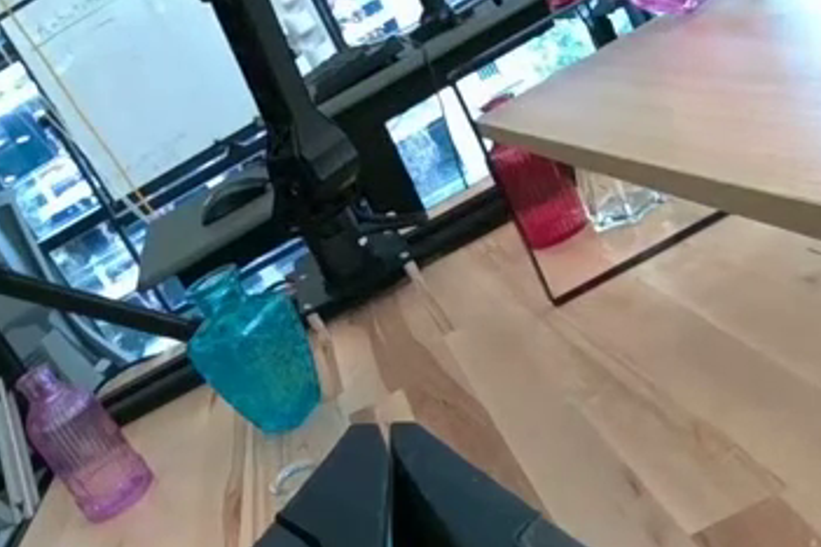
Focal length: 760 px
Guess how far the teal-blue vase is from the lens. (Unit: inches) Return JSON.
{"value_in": 21.9}
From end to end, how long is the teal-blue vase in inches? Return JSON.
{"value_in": 5.2}
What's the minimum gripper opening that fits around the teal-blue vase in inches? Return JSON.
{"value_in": 3.4}
